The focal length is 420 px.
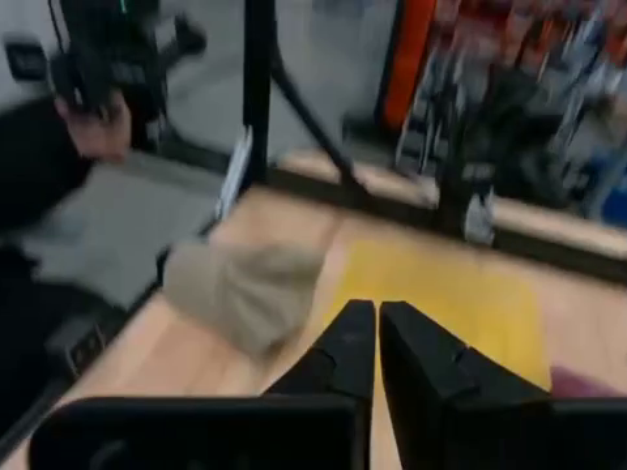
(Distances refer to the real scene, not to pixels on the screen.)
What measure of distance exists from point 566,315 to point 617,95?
65.97 inches

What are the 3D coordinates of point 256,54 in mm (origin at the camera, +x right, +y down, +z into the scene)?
(-85, -273, 637)

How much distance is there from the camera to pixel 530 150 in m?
0.485

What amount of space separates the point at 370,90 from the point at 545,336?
2.117m

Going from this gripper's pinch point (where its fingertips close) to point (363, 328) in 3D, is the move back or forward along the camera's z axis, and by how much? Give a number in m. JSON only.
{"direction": "back", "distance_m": 0.029}

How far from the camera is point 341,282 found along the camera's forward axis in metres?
0.592

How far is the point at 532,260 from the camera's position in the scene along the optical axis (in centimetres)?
69.2

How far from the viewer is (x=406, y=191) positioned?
79.3 cm

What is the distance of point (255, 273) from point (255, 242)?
0.116m

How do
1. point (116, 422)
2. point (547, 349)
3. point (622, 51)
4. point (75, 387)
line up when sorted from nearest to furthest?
1. point (116, 422)
2. point (75, 387)
3. point (547, 349)
4. point (622, 51)

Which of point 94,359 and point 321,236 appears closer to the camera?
point 94,359

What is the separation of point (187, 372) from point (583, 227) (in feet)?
2.396

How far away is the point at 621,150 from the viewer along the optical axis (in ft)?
7.069

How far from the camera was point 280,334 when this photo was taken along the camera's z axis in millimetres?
487

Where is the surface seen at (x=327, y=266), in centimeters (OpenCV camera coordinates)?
(2.2, 4.8, 63.0)

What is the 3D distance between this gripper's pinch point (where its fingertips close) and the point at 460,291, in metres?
0.522

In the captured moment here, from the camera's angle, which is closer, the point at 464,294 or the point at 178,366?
the point at 178,366

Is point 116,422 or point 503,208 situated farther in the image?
point 503,208

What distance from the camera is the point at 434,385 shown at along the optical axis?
0.195 feet

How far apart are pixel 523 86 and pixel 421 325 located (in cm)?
52.8

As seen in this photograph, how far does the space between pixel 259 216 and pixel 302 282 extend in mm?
185

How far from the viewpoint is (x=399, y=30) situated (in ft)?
6.921

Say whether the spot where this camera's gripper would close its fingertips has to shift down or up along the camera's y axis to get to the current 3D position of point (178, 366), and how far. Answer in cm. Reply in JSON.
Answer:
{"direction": "down", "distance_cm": 12.9}

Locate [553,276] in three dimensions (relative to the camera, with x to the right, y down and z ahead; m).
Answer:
(0.393, 0.067, 0.665)

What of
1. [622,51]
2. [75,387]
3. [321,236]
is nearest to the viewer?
[75,387]

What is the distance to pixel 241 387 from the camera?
466 mm

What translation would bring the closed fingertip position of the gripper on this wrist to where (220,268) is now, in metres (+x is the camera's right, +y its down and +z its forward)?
(-0.133, 0.023, 0.427)
